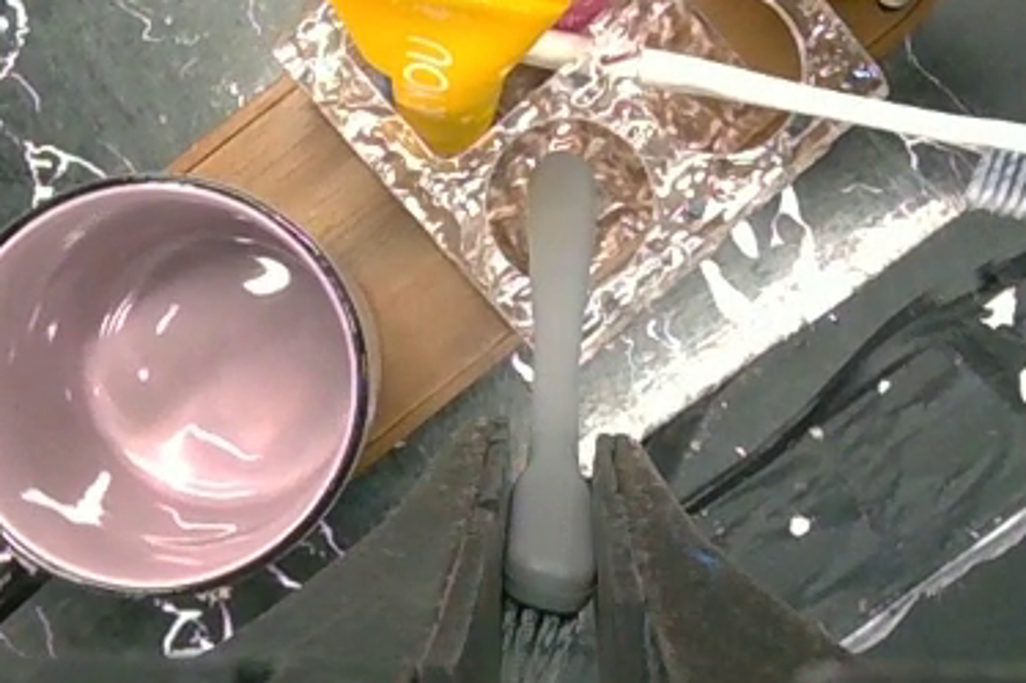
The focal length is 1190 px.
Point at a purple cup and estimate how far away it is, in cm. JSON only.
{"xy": [157, 333], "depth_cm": 32.4}
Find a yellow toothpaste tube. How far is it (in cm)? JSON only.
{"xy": [448, 17], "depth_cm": 20.9}
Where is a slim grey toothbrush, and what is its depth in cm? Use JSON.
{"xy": [552, 558], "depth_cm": 12.4}
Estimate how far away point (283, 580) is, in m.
0.363
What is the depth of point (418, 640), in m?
0.083
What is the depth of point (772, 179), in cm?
26.4
